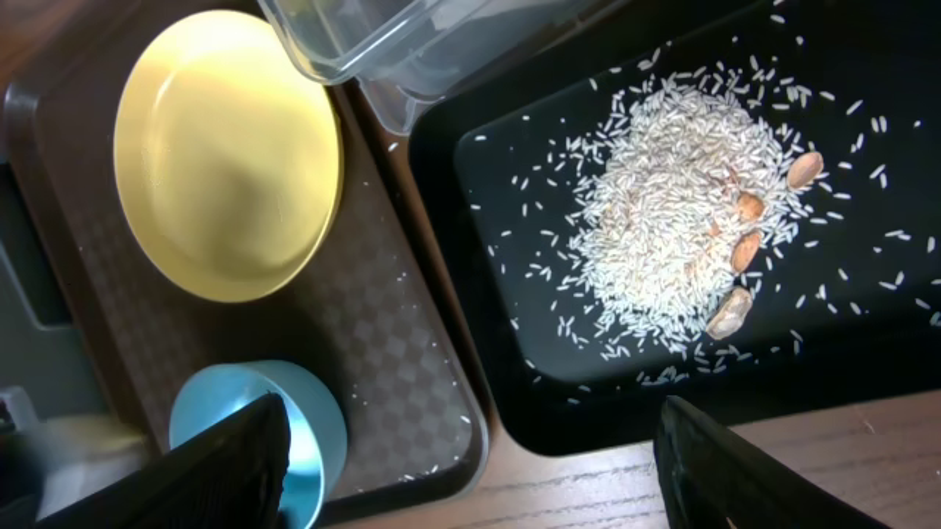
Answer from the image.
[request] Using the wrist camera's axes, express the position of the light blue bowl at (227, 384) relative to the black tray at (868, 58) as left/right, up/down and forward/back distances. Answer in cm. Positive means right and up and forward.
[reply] [-33.3, -17.0, 10.4]
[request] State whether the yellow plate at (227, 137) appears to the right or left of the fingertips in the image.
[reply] left
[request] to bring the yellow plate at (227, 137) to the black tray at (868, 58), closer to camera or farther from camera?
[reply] closer
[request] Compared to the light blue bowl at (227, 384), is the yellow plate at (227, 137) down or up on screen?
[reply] up
